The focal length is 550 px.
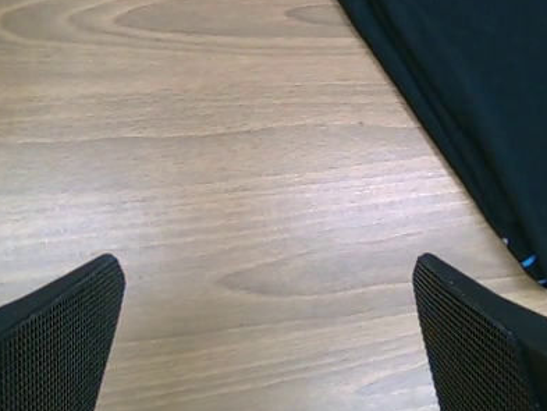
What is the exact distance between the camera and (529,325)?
93 mm

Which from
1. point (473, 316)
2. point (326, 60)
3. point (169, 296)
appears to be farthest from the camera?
point (326, 60)

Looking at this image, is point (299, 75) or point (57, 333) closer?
point (57, 333)

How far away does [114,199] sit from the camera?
0.28 m

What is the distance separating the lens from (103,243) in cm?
27.6

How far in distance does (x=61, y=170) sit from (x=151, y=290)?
75mm

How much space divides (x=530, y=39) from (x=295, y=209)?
0.20 m

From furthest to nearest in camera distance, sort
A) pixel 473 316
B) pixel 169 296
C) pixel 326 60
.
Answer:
pixel 326 60 → pixel 169 296 → pixel 473 316

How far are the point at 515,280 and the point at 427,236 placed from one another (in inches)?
2.46

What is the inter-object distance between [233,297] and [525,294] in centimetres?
17.6

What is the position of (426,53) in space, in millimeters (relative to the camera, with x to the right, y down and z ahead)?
(93, -92, 327)

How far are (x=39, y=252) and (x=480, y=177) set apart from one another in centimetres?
24.8

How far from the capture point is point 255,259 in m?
0.29

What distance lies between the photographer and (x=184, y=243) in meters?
0.28

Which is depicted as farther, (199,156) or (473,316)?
(199,156)

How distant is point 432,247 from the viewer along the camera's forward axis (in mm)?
313

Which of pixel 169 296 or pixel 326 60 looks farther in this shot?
pixel 326 60

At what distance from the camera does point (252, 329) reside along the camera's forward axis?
28.6 cm

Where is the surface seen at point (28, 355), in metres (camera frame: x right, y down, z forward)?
(-0.044, 0.027, 0.098)

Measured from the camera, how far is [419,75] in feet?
1.06

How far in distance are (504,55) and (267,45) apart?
153 millimetres

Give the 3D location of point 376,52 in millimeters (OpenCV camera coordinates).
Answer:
(61, -91, 321)

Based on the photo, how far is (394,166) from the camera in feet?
1.03
